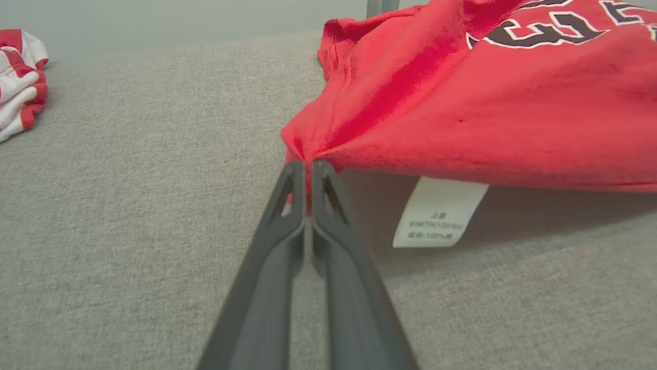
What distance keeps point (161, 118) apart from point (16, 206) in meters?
0.098

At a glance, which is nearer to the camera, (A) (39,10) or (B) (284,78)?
(B) (284,78)

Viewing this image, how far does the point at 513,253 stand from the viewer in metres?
0.165

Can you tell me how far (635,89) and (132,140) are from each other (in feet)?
0.915

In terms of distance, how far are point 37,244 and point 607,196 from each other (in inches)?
11.35

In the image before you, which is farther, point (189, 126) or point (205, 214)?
point (189, 126)

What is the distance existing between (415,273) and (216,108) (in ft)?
0.554

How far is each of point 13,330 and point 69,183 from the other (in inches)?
3.28

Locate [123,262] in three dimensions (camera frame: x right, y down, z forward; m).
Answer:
(-0.094, 0.036, 0.157)

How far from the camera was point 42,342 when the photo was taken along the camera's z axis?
133 millimetres

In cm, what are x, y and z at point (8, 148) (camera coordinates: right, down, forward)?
(-21.3, -2.3, 21.1)

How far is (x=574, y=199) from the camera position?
0.186m

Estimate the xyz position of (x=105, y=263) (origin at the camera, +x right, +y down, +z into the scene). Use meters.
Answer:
(-0.103, 0.037, 0.156)

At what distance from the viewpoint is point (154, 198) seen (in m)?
0.182

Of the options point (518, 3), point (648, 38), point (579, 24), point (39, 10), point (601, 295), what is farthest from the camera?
point (39, 10)

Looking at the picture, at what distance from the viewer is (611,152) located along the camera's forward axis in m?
0.153

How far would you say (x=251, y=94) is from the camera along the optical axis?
0.253m

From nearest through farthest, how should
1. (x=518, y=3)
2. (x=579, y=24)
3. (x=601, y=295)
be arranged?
(x=601, y=295) → (x=579, y=24) → (x=518, y=3)

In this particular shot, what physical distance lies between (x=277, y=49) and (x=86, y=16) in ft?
1.499

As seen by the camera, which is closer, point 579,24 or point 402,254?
point 402,254

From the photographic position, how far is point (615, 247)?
0.555 ft

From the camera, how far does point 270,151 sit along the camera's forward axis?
20.7 cm

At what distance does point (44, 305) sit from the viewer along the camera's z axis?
0.467ft
